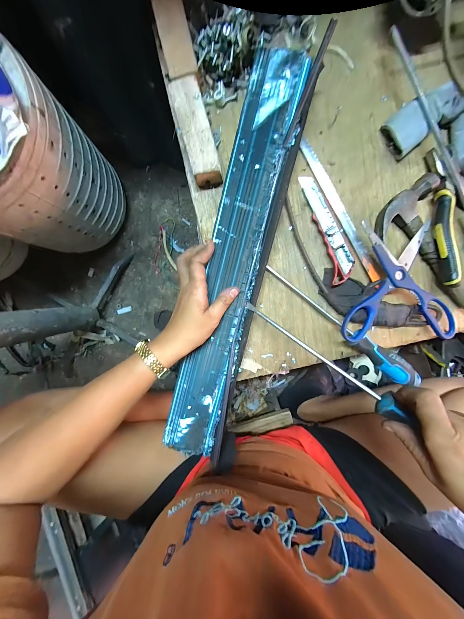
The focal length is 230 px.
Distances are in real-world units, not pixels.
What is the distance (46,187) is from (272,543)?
0.536 meters

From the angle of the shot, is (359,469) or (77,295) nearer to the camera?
(359,469)

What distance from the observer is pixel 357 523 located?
0.663 ft

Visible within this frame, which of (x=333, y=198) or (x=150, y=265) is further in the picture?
(x=150, y=265)

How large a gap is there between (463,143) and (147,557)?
0.588 meters

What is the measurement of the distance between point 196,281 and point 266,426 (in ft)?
1.351

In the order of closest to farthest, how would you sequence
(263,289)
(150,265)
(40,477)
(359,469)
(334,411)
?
(40,477) < (263,289) < (359,469) < (334,411) < (150,265)

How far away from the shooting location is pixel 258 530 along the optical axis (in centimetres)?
18.0

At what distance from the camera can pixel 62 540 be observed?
0.577 meters

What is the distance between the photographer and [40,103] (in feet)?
1.071

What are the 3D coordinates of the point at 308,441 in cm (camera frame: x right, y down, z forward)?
(14.4, 24.9, 43.0)

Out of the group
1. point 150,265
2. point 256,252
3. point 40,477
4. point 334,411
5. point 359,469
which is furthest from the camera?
point 150,265

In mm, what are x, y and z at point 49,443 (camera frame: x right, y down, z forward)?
(-178, 131, 223)

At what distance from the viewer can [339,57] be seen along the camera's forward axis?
1.050 ft

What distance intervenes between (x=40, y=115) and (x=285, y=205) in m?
0.371

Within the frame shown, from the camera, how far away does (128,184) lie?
65.6cm

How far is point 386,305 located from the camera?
330 millimetres

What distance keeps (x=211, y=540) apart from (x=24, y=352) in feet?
2.772

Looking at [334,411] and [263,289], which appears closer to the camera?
[263,289]

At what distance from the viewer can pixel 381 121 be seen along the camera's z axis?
12.85 inches

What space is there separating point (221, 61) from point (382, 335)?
1.461ft

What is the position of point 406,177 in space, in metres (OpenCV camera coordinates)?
(0.255, -0.194, 0.335)

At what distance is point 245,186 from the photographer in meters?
0.310
